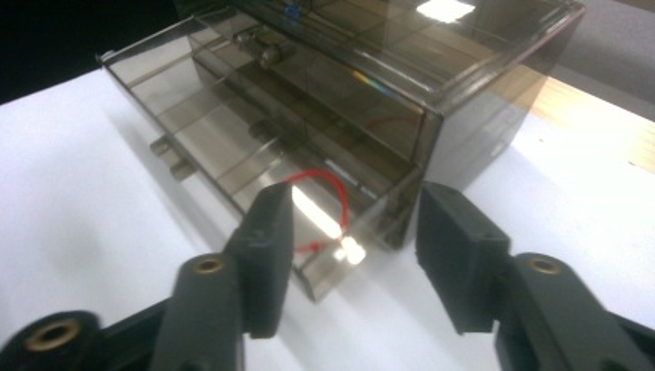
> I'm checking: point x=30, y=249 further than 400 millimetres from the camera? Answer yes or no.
No
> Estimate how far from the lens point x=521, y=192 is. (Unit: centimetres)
22.9 centimetres
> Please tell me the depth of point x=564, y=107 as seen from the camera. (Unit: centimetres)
30.3 centimetres
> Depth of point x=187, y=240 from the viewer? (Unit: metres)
0.214 metres
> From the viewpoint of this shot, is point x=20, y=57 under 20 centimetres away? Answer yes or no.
No
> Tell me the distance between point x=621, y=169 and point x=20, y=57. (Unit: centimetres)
59.0 centimetres
